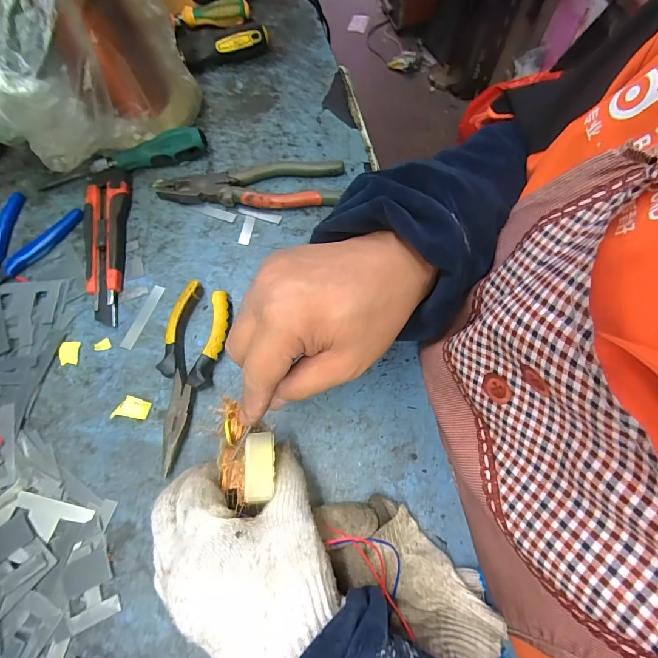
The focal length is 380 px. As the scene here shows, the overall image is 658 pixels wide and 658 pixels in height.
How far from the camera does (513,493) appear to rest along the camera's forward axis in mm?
193

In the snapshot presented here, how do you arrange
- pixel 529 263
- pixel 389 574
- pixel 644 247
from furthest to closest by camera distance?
pixel 389 574
pixel 529 263
pixel 644 247

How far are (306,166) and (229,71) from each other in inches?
8.16

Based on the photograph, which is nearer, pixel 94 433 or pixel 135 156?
pixel 94 433

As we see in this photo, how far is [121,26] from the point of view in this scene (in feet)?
1.142

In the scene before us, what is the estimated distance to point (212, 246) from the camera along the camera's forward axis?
0.383m

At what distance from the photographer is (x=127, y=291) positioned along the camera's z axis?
0.362m

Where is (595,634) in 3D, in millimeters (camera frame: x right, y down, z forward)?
(113, 129, 160)

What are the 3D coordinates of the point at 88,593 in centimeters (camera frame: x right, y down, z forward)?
(-17.2, 18.9, 26.9)

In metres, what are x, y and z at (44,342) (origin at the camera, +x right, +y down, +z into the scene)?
(-0.257, 0.012, 0.340)

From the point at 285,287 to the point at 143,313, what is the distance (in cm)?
21.0

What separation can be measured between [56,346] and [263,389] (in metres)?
0.240

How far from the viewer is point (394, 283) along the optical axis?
218 mm

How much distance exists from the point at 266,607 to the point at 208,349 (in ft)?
0.633

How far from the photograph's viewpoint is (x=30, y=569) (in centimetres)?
26.9

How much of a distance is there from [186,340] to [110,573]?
0.184 m

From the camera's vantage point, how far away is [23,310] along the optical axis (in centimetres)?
35.1

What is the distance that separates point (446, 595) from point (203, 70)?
60.9 centimetres

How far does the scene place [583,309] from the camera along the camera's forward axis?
5.43 inches

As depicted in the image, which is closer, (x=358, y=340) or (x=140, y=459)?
(x=358, y=340)

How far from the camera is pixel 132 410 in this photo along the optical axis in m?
0.312

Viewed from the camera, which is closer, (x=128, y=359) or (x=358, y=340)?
(x=358, y=340)

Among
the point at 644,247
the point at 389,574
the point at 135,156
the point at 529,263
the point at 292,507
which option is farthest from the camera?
the point at 135,156
